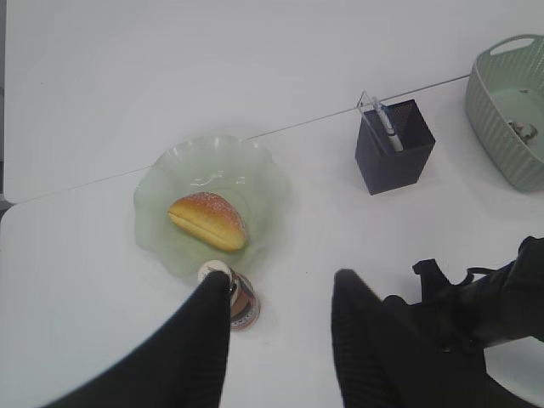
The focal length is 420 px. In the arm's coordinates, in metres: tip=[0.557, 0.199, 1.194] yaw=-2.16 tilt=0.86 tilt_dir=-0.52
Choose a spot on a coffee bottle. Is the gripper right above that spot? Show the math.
Coffee bottle: pixel (242, 306)
Going straight down, the gripper lands at: (303, 386)
Offset right in the image ≈ -0.063 m
Offset up in the image ≈ 0.073 m
Image right, in the arm's axes = (cos(yaw), sin(yaw)) = (cos(-2.16), sin(-2.16)) = (-0.556, -0.831)
Image up, in the arm's axes = (-sin(yaw), cos(yaw)) = (0.831, -0.556)
Move = offset right × image right + offset up × image up = -0.063 × (-0.556, -0.831) + 0.073 × (0.831, -0.556) = (0.096, 0.012) m
Target = tip + move = (0.557, 0.199) + (0.096, 0.012) = (0.653, 0.211) m
Length of the move = √(0.096² + 0.012²) = 0.097 m
Lined up (within 0.02 m)? 0.097 ≥ 0.02, so no
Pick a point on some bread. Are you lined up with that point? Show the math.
Bread: pixel (207, 222)
Going straight down, the gripper lands at: (303, 386)
Offset right in the image ≈ -0.119 m
Offset up in the image ≈ 0.190 m
Image right, in the arm's axes = (cos(yaw), sin(yaw)) = (cos(-2.16), sin(-2.16)) = (-0.556, -0.831)
Image up, in the arm's axes = (-sin(yaw), cos(yaw)) = (0.831, -0.556)
Move = offset right × image right + offset up × image up = -0.119 × (-0.556, -0.831) + 0.190 × (0.831, -0.556) = (0.224, -0.007) m
Target = tip + move = (0.557, 0.199) + (0.224, -0.007) = (0.781, 0.192) m
Length of the move = √(0.224² + (-0.007)²) = 0.224 m
Lined up (within 0.02 m)? 0.224 ≥ 0.02, so no
